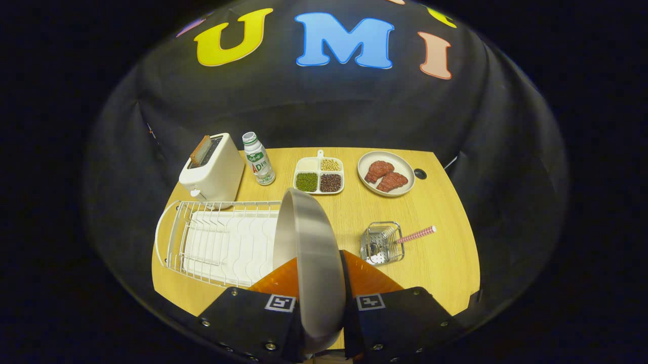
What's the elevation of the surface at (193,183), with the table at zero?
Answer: It's 6.0 inches up.
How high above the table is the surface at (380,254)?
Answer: It's 0.7 inches up.
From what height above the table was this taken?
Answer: It's 16.0 inches up.
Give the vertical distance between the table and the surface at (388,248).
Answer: It's 0.8 inches up.
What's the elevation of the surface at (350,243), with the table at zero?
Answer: Its height is 0.0 inches.
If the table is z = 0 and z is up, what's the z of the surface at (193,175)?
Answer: It's 6.4 inches up.
